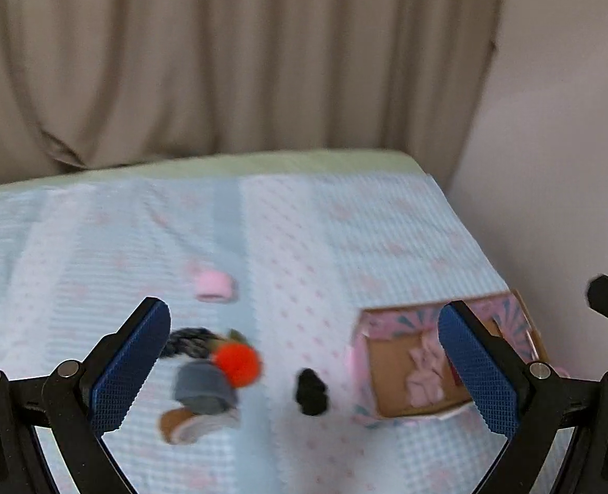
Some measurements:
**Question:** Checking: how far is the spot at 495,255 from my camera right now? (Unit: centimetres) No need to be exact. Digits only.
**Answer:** 85

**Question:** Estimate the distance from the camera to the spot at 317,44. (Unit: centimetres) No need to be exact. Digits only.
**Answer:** 72

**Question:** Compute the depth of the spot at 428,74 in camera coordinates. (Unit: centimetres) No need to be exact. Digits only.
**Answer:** 80

